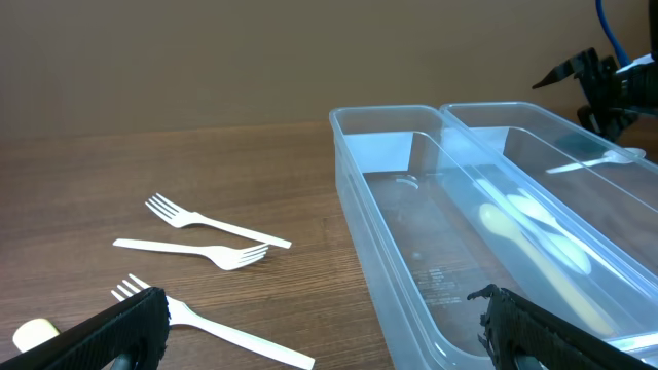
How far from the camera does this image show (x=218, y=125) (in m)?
0.582

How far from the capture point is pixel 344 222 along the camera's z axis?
373 mm

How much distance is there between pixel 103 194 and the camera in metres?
0.411

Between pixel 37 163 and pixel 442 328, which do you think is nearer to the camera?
pixel 442 328

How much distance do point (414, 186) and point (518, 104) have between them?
0.167 m

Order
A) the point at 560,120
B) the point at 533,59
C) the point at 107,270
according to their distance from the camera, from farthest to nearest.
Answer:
the point at 533,59 > the point at 560,120 > the point at 107,270

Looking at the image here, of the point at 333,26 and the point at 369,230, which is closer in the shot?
the point at 369,230

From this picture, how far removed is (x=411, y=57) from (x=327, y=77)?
152 millimetres

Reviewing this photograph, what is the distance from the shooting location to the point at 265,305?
0.281 metres

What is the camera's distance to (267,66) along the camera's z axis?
21.35 inches

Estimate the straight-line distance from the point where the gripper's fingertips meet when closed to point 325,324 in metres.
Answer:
0.188

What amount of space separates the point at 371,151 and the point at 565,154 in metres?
0.221

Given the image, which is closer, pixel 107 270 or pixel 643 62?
pixel 107 270

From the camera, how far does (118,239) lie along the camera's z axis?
344 millimetres

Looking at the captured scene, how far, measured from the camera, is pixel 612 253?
21.5 centimetres

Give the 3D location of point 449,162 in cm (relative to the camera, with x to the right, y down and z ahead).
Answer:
(14.0, -2.7, 39.2)

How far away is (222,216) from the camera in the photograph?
379mm

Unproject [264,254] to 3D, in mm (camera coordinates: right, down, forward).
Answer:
(-64, 66, 325)

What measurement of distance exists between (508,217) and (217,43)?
46.4cm

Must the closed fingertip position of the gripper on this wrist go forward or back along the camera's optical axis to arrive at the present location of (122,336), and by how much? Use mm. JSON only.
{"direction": "back", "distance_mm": 20}

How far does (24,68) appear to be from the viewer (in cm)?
47.9

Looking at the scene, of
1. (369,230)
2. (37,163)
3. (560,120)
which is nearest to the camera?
(369,230)

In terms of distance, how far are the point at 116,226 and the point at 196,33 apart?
1.000ft

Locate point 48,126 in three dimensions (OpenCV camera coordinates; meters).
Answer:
(-0.452, -0.095, 0.530)

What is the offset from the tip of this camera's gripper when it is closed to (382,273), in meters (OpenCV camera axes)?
(0.038, 0.028, 0.140)

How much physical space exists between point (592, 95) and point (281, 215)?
44.8 cm

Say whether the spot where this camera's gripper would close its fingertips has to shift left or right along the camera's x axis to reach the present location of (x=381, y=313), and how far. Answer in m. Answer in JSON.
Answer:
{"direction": "right", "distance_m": 0.041}
